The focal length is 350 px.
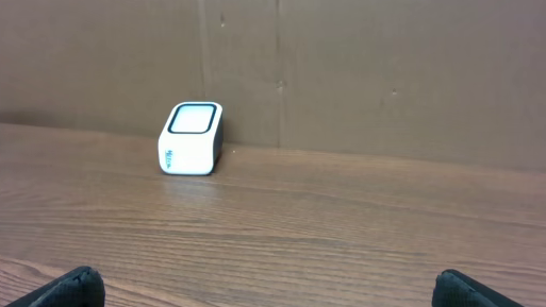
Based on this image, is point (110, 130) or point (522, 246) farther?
point (110, 130)

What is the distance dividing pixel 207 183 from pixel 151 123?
26.9 cm

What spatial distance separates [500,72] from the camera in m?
0.513

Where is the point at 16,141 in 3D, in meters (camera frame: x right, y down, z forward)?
(-0.538, -0.024, 0.715)

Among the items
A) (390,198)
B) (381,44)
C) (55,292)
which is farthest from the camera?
(381,44)

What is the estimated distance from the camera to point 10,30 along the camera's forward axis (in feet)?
2.427

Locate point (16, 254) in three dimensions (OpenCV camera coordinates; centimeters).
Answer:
(-29.2, 11.5, 38.6)

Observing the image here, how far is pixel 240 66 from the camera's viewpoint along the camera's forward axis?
62.0 cm

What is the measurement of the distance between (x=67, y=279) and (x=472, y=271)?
1.256 feet

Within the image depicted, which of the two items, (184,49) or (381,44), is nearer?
(381,44)

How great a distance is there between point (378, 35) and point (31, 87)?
2.499 feet

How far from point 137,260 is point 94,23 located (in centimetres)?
51.8

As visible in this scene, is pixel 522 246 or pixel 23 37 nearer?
pixel 522 246

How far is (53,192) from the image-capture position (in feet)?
1.686

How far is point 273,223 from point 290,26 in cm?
32.9

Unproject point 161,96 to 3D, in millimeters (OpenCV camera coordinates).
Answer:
(-224, -115, 691)

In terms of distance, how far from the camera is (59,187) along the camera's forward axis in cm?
52.8

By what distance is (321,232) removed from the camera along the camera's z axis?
1.363 ft

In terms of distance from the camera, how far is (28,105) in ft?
2.659

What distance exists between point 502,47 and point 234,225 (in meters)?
0.458

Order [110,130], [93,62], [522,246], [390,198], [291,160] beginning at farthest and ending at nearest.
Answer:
[110,130]
[93,62]
[291,160]
[390,198]
[522,246]

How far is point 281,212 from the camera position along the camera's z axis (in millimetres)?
456

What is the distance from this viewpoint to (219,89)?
0.649 metres
